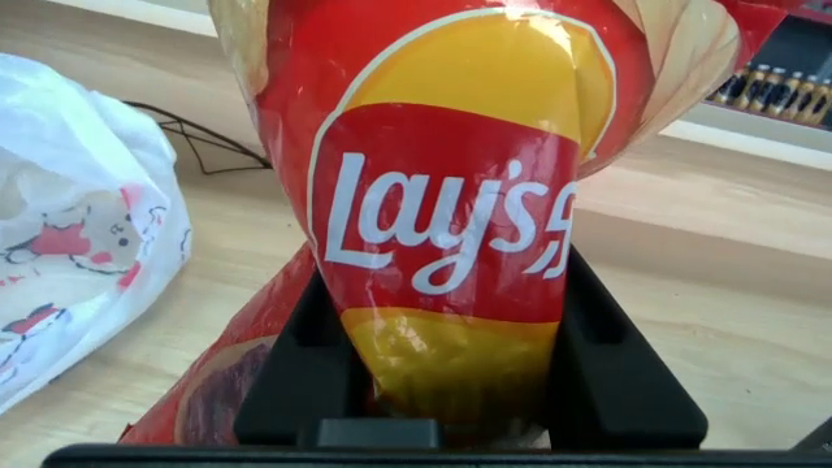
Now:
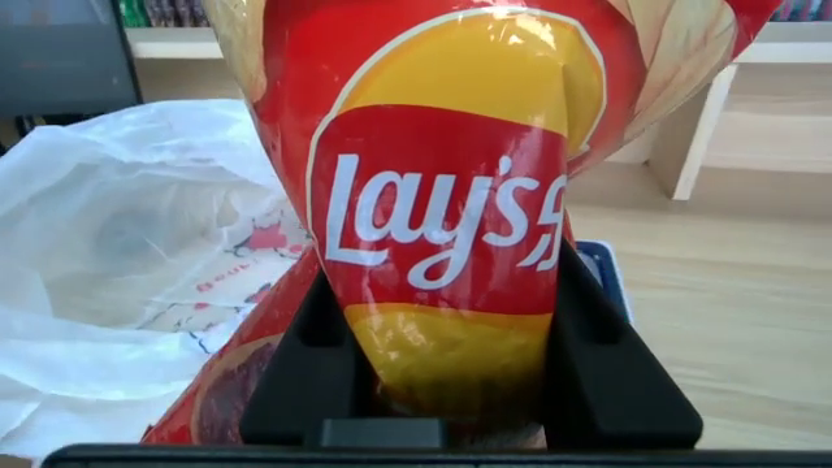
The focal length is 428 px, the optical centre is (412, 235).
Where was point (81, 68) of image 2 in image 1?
out of view
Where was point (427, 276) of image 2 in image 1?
moved
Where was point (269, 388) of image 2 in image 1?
on the gripper
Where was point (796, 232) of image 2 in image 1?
[627, 282]
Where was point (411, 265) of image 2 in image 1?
moved
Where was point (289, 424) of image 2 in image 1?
on the gripper
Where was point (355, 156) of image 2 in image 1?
moved
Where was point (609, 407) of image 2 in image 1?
on the gripper
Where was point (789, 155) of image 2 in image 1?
[630, 208]
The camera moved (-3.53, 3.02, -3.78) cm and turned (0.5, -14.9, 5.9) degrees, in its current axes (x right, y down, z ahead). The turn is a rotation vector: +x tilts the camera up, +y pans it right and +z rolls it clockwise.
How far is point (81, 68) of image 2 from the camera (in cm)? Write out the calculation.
In image 1: out of view, so can't triangulate
Depth by eye ≈ 53.7 cm
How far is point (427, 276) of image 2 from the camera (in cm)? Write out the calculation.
In image 1: it moved, so can't triangulate
Depth by eye ≈ 7.0 cm
